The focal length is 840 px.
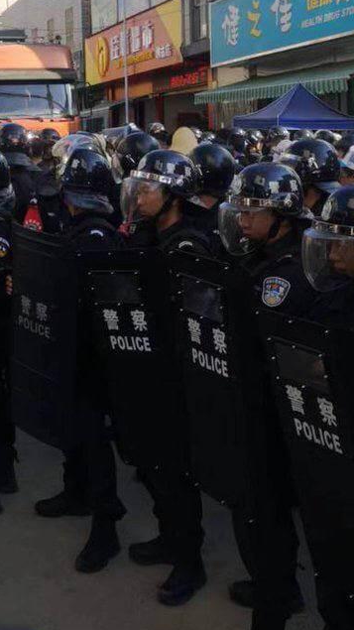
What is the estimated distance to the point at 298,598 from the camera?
3.70 m

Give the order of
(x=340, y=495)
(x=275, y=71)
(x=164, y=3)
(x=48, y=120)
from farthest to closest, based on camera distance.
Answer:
(x=164, y=3), (x=275, y=71), (x=48, y=120), (x=340, y=495)

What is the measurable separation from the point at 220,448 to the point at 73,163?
7.72 ft

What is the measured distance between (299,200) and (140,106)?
29.3 metres

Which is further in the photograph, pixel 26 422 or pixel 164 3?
pixel 164 3

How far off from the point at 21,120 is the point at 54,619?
43.7ft

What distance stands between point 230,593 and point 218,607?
105 millimetres

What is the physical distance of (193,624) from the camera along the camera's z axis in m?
3.83

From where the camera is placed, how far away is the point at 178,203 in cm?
471

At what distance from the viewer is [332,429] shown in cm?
275

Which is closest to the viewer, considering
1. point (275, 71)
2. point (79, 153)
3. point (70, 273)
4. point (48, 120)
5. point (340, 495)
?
point (340, 495)

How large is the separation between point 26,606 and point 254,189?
2225 mm

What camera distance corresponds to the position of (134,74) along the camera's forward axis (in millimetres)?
30672

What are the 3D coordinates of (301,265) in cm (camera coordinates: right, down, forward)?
(53, -22, 361)

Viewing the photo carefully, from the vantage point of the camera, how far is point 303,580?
426 centimetres

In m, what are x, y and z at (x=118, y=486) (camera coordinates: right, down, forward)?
(-0.36, 1.04, 5.28)

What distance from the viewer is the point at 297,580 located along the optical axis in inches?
161

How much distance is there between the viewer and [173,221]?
15.3 feet

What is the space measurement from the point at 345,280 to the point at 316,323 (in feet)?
2.88

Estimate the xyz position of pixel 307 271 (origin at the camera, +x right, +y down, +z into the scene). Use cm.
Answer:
(55, -19, 355)

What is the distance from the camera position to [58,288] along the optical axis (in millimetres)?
3884

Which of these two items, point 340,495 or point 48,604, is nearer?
point 340,495

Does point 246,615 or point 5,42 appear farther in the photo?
point 5,42
